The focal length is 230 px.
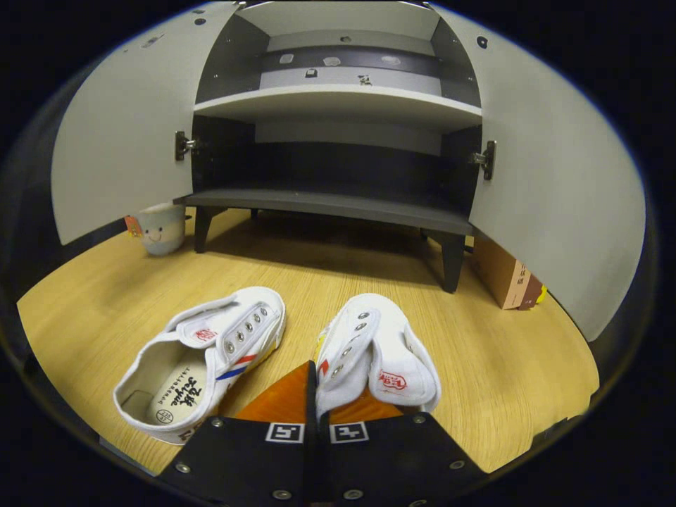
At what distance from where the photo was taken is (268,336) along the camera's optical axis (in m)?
0.19

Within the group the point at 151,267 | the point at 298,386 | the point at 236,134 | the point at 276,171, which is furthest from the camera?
the point at 276,171

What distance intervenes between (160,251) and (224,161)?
25.8 centimetres

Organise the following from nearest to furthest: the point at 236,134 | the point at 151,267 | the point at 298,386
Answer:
the point at 298,386 → the point at 151,267 → the point at 236,134

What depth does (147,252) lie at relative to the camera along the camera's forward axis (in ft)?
1.24

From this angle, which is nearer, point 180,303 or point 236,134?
point 180,303

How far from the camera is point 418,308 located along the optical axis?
0.31 m

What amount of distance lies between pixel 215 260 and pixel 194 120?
31.2 centimetres

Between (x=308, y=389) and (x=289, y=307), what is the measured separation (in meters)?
0.19

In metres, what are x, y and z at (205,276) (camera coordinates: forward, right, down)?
(0.330, -0.222, 0.043)

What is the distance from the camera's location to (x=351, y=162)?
51.2cm

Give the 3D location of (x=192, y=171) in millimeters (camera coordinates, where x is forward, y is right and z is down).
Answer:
(320, -257, -172)

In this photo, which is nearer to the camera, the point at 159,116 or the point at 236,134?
the point at 159,116

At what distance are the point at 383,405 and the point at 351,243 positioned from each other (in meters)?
0.42

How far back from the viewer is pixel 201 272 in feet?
1.11

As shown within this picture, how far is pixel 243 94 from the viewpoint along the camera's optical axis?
0.24 metres

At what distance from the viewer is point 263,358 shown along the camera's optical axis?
0.20m

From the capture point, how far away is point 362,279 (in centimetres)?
36.6

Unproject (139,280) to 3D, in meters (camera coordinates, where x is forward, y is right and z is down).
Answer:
(0.286, -0.356, 0.054)

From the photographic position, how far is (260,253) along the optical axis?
1.374ft

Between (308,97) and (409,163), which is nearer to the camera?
(308,97)

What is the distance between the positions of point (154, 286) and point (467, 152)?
594 millimetres

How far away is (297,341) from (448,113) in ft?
1.35
